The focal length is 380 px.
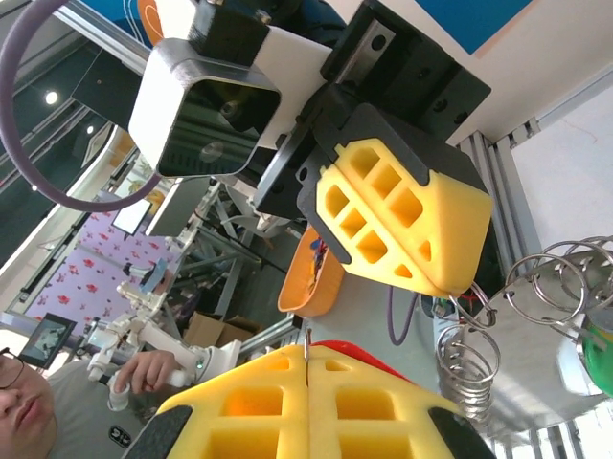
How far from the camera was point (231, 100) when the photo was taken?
12.5 centimetres

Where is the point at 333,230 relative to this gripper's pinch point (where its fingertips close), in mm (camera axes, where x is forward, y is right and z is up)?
(52, 10, 33)

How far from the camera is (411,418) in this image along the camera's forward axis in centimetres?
6.1

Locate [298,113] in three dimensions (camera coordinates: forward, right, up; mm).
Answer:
(168, -3, 52)

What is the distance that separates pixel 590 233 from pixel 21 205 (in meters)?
4.783

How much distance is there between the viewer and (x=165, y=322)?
315.2 centimetres

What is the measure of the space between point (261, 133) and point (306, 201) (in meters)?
0.033

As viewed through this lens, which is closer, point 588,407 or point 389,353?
point 588,407

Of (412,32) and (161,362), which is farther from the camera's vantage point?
(161,362)

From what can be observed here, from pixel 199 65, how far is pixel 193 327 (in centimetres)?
269.4

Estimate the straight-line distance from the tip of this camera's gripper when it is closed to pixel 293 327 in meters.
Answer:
0.813

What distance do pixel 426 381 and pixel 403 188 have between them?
18.18 inches

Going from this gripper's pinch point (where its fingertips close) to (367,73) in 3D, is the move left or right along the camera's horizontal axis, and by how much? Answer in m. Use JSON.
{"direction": "right", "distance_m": 0.024}

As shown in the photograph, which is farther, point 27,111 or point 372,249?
point 27,111

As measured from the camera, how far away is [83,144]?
4.773 metres

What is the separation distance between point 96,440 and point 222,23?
90.1 cm

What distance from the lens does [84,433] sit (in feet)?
2.478

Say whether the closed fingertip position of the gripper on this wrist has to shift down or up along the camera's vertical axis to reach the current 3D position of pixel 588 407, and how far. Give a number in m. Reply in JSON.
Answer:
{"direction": "down", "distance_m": 0.132}

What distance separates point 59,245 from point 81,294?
51.1 centimetres

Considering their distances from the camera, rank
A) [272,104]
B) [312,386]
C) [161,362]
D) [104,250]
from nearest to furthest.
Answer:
[312,386] < [272,104] < [161,362] < [104,250]

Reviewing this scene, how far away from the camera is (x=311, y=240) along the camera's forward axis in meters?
0.978

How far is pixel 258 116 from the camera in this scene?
0.454ft

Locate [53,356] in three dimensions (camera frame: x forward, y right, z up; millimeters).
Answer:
(2646, -1786, -901)

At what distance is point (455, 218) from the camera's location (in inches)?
4.78

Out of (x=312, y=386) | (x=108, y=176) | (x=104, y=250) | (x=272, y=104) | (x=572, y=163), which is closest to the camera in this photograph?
(x=312, y=386)

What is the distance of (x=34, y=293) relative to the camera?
10.052 ft

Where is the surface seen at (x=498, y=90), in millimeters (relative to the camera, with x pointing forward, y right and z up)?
(638, 332, 238)
